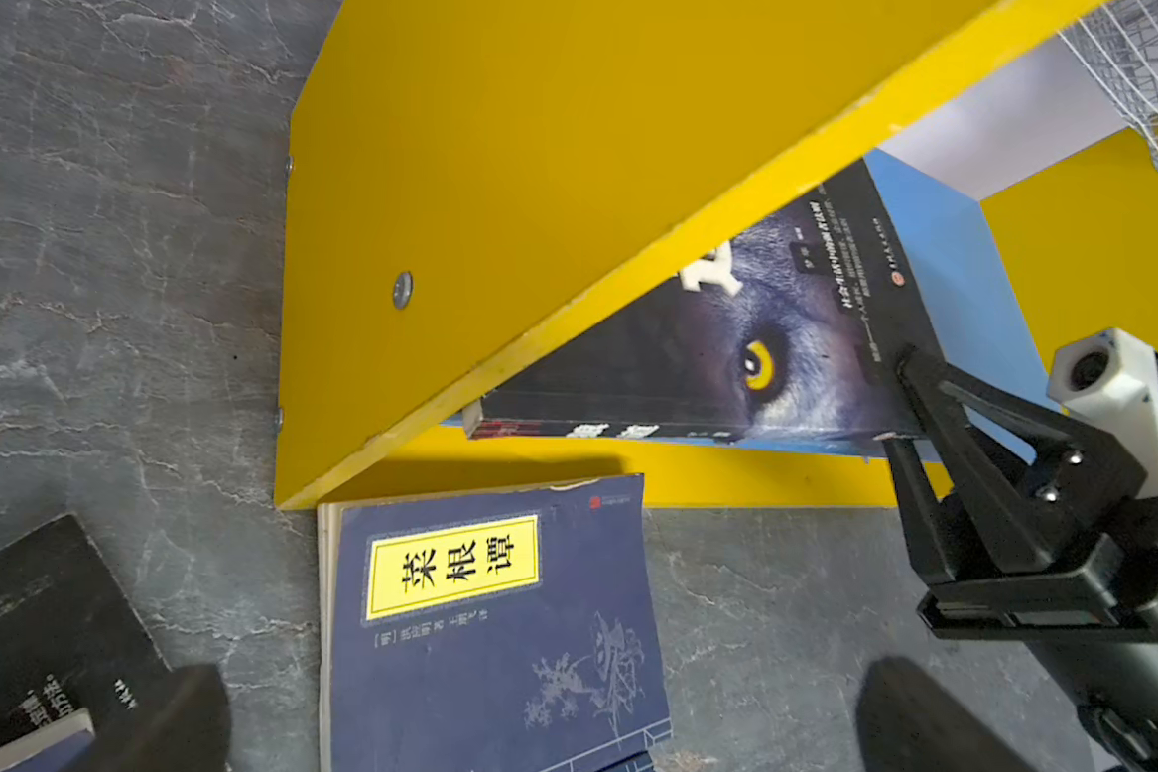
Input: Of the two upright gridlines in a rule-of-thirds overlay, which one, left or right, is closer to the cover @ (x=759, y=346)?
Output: right
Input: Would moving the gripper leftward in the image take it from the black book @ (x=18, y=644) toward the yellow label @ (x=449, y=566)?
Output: no
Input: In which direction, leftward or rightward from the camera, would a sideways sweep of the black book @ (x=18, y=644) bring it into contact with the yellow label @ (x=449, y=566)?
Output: rightward
